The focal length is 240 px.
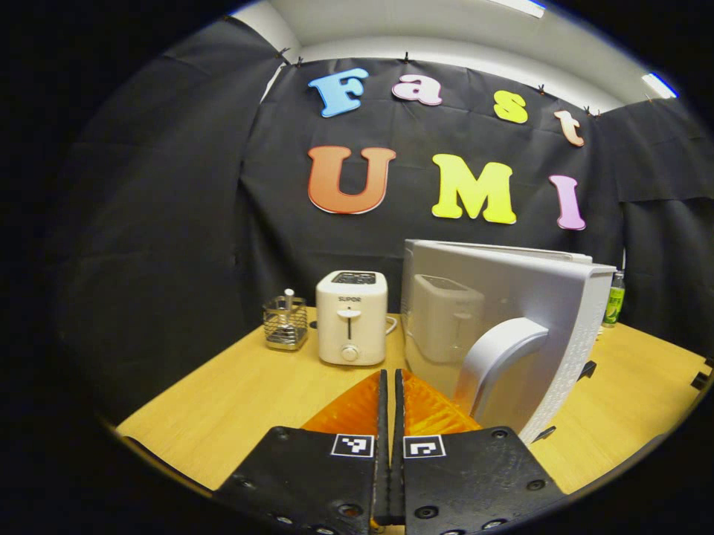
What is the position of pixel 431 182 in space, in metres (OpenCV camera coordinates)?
(0.264, -0.359, 0.792)

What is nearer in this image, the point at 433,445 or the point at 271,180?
the point at 433,445

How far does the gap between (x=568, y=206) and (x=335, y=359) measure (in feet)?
3.682

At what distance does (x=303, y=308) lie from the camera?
50.1 centimetres

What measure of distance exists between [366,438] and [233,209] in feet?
2.861

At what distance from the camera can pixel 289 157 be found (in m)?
0.792

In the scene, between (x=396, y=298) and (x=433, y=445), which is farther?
(x=396, y=298)

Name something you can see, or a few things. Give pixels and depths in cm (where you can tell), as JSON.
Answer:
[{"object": "white toaster", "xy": [352, 317], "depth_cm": 37.9}, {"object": "wire utensil holder", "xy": [285, 323]}]

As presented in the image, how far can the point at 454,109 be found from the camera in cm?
76.0

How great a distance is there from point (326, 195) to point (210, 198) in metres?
0.420

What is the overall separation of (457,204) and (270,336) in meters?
0.767

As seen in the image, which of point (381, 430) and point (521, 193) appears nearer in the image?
point (381, 430)

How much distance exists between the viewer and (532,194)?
2.430ft

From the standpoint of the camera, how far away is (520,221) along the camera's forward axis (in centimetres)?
75.6

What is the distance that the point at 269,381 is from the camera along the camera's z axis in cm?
32.8

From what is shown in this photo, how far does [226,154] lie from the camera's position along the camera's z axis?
667mm

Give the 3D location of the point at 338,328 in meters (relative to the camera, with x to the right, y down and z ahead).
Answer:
(-0.034, 0.113, 0.383)

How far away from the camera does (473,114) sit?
75.0 centimetres
